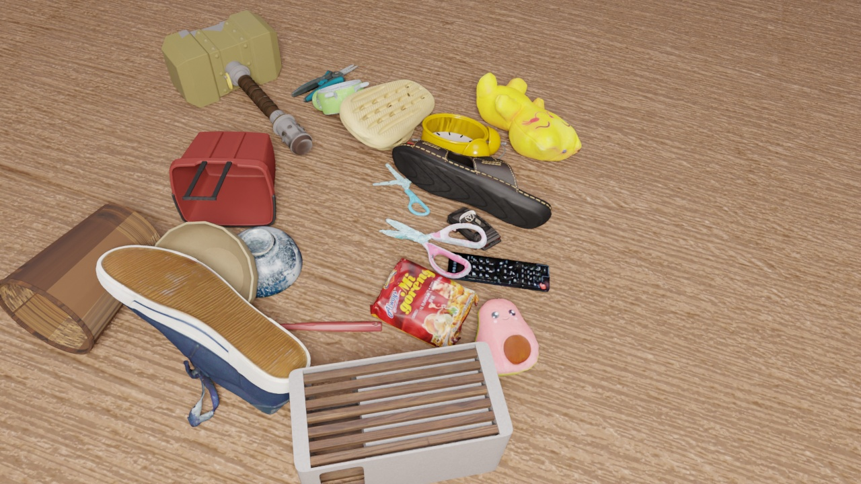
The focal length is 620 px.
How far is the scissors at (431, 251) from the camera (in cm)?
92.9
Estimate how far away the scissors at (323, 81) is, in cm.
115.5
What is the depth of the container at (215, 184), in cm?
90.6
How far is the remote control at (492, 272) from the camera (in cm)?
90.8
